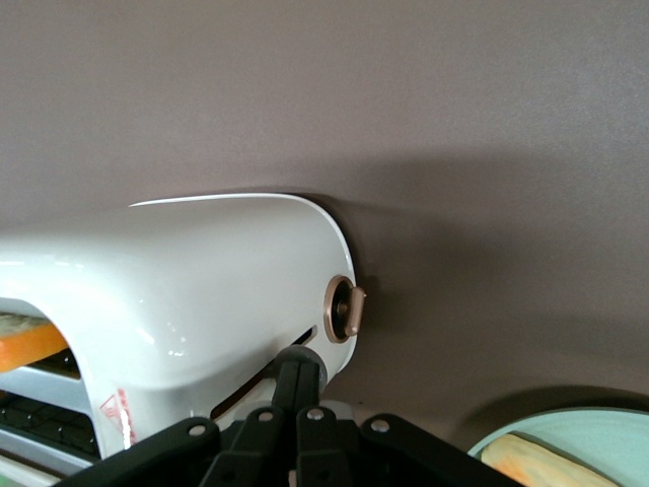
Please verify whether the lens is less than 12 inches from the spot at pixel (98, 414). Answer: yep
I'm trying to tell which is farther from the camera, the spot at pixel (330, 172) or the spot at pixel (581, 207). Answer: the spot at pixel (330, 172)
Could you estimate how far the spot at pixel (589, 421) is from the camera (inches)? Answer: approx. 8.5 inches
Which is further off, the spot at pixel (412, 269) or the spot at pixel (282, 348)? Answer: the spot at pixel (412, 269)
